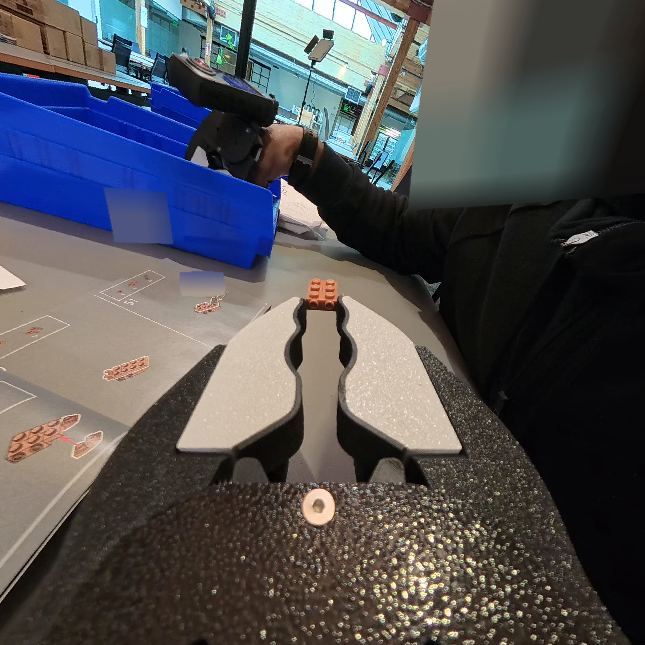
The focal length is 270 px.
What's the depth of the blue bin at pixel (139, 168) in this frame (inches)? 10.2 in or so.
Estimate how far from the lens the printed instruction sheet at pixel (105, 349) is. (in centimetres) The depth is 18.6 cm.
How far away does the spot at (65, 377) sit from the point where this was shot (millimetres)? I'd say 162 mm.
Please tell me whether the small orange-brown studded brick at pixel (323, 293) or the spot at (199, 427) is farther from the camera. Probably the small orange-brown studded brick at pixel (323, 293).
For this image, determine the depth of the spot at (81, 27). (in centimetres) 180.4 cm, roughly.
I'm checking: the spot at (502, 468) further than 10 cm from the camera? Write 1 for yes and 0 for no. 0
